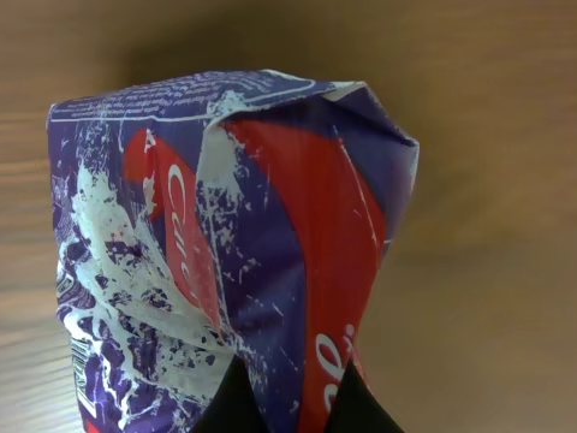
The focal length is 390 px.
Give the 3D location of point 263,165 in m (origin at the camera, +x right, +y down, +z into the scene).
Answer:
(-0.004, -0.008, 0.063)

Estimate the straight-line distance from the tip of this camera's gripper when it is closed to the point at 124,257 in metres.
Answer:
0.048

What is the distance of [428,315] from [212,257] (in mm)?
232

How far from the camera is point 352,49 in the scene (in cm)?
24.0

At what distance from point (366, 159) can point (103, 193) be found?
0.238ft

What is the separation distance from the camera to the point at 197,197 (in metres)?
0.069

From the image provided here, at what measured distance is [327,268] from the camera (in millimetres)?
65

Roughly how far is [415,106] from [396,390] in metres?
0.187

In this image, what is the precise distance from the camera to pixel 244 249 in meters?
0.065

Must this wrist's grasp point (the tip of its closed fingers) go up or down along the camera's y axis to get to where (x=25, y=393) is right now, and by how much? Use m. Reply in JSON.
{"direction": "down", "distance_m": 0.055}

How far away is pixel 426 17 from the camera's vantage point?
0.255 meters

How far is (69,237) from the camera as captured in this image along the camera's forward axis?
11.7 centimetres

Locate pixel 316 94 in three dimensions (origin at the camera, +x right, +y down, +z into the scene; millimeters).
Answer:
(5, -20, 64)

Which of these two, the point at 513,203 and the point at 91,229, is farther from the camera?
the point at 513,203

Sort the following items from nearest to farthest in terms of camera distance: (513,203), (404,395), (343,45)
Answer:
(343,45) < (404,395) < (513,203)

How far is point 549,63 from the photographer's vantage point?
0.290 metres

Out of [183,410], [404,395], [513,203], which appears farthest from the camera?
[513,203]

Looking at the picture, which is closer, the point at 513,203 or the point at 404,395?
the point at 404,395

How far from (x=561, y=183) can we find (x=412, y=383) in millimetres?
189

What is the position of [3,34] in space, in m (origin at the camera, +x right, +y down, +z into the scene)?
(-0.138, -0.088, 0.183)

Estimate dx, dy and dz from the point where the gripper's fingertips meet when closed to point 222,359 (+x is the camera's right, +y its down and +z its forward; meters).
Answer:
(-0.014, 0.001, 0.002)

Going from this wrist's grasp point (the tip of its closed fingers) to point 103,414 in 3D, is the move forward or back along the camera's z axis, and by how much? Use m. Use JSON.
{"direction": "forward", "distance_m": 0.024}

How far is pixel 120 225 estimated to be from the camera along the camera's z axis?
10.0cm

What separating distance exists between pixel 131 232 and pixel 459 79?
0.816 feet

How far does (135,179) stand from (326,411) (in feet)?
0.214

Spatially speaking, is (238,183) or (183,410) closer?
(238,183)

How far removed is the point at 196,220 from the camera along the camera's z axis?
7.1cm
